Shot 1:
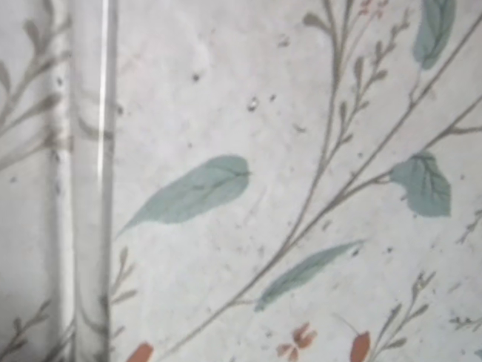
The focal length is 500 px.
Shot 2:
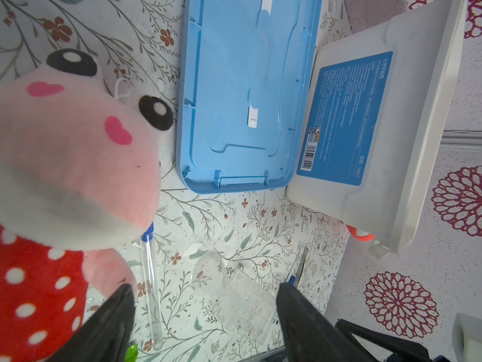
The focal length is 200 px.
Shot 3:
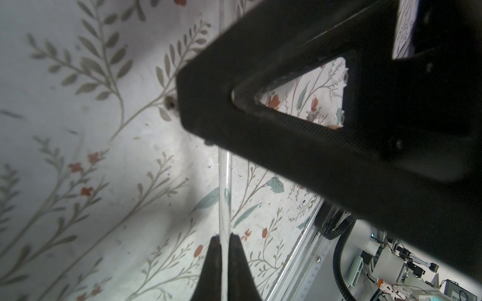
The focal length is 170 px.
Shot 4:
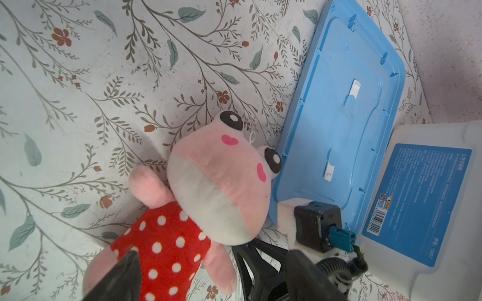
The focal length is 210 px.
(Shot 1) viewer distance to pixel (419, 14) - 112 millimetres.
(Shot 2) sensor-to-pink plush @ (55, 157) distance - 81 millimetres.
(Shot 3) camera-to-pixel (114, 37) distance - 61 millimetres.
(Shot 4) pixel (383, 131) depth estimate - 440 millimetres.
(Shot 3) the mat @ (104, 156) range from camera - 68 millimetres.
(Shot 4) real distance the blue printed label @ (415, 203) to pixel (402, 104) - 207 millimetres.
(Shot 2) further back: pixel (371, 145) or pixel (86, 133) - Pixel (371, 145).
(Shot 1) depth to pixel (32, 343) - 84 millimetres.
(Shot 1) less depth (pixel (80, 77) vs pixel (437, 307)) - Pixel (80, 77).
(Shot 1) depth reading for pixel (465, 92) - 132 millimetres.
